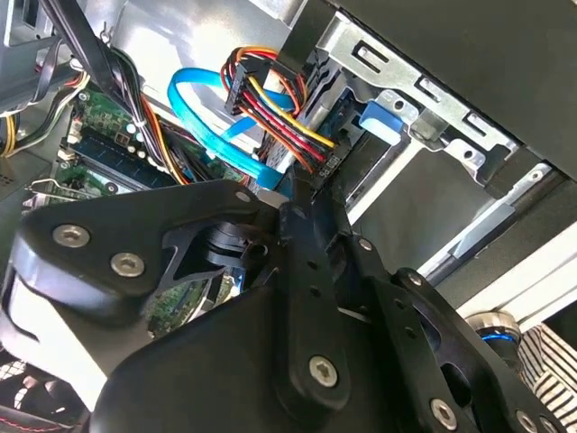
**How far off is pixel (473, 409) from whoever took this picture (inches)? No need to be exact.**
Roughly 3 inches from the viewpoint.

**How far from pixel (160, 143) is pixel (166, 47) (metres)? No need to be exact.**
It comes to 0.09 metres.

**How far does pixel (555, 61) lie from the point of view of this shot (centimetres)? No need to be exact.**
11 centimetres or so.

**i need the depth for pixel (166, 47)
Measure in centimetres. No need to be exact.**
Its depth is about 28 centimetres.

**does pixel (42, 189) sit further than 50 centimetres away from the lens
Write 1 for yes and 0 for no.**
0

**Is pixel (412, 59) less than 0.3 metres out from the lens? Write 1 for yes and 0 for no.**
1

